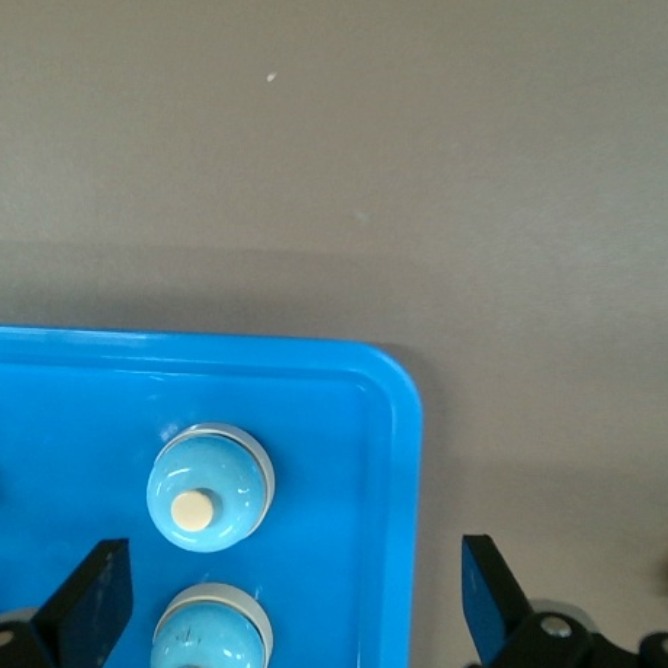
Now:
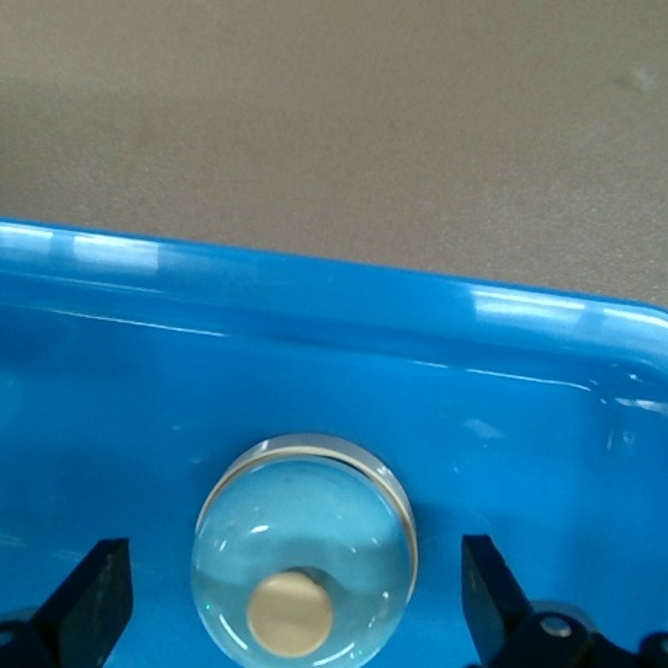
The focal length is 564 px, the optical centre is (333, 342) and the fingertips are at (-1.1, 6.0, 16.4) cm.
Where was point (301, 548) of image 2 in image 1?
[198, 478]
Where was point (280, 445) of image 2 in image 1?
[194, 429]
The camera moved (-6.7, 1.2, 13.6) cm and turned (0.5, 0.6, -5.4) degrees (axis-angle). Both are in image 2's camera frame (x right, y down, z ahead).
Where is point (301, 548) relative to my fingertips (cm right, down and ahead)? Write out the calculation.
Same point in image 1: (198, 478)
Lens distortion: small
With the camera's turn undone = (198, 478) rotated by (-0.5, -0.6, 5.4) degrees = (179, 470)
Shift in x = 179 - 301 = -122 px
Pixels from centre = 179 - 333 = -154 px
Depth = (focal length * move right - pixels from centre * move ahead) / shift = (564 * (-6.7) - (-154) * 13.6) / (-122) = (-3778.8 - (-2094.4)) / (-122) = -1684.4 / (-122) = 13.8 cm
Right of the camera = (x - centre x) * depth / focal length = (301 - 333) * 13.8 / 564 = -0.8 cm
Down from the camera = (y - centre y) * depth / focal length = (548 - 342) * 13.8 / 564 = 5.0 cm
Offset = (right, down, depth) - fingertips = (-0.8, 5.0, 13.8) - (-1.1, 6.0, 16.4) = (0.3, -1.0, -2.6) cm
Would closing now pinch that exact spot? maybe
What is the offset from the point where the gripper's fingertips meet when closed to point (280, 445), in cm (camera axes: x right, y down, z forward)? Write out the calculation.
Same point in image 1: (194, 429)
Lens distortion: small
With the camera's turn undone = (194, 429) rotated by (-0.5, -0.6, 5.4) degrees = (180, 420)
Shift in x = 180 - 280 = -100 px
Pixels from centre = 180 - 333 = -153 px
Depth = (focal length * move right - pixels from centre * move ahead) / shift = (564 * (-6.7) - (-153) * 13.6) / (-100) = (-3778.8 - (-2080.8)) / (-100) = -1698 / (-100) = 17.0 cm
Right of the camera = (x - centre x) * depth / focal length = (280 - 333) * 17.0 / 564 = -1.6 cm
Down from the camera = (y - centre y) * depth / focal length = (445 - 342) * 17.0 / 564 = 3.1 cm
Offset = (right, down, depth) - fingertips = (-1.6, 3.1, 17.0) - (-1.1, 6.0, 16.4) = (-0.5, -2.9, 0.6) cm
Would closing now pinch that exact spot? no
